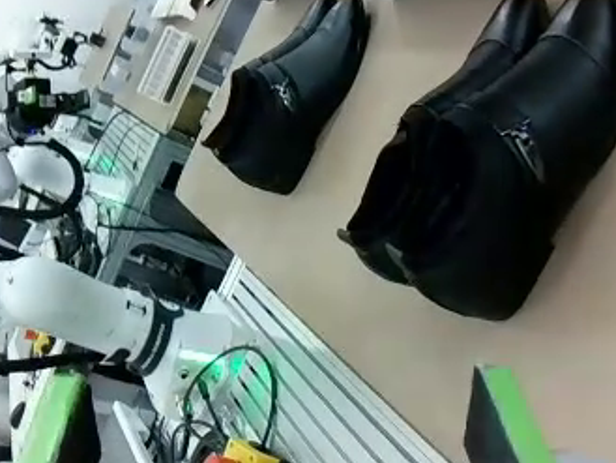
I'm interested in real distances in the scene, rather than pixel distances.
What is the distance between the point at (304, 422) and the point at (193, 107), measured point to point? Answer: Around 173.5 cm.
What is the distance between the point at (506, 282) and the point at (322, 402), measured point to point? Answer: Around 46.3 cm.
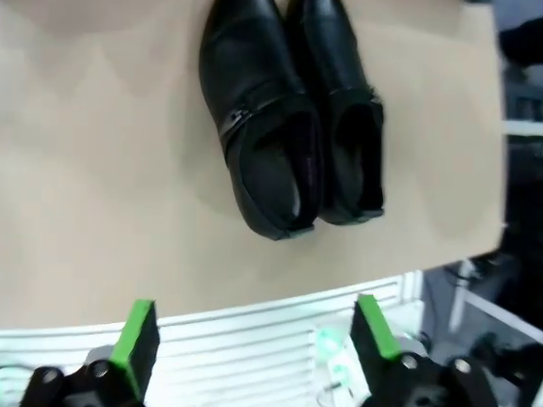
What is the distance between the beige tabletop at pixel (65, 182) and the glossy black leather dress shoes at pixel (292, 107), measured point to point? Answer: Around 23.8 cm.
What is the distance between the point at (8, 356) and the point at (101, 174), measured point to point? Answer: Around 40.8 cm.
